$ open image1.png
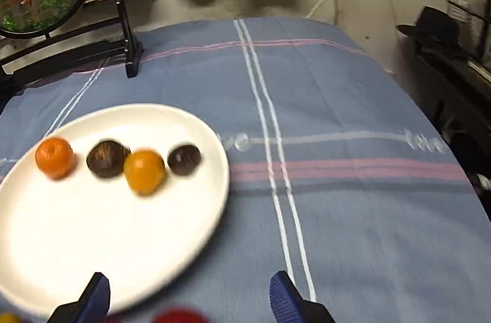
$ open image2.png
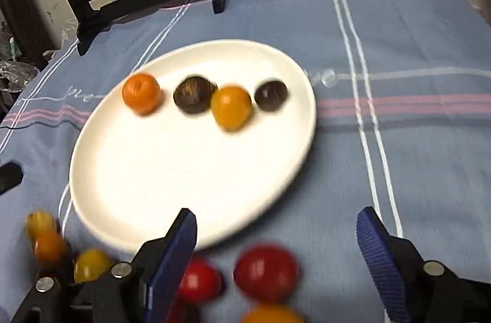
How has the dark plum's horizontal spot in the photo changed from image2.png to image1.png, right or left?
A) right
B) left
B)
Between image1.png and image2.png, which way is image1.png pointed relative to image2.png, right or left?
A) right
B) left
A)
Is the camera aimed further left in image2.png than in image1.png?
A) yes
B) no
A)
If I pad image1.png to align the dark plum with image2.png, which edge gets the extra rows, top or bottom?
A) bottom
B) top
A)
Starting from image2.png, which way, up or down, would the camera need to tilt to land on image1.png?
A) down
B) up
B)
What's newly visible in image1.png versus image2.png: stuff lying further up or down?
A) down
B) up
B)
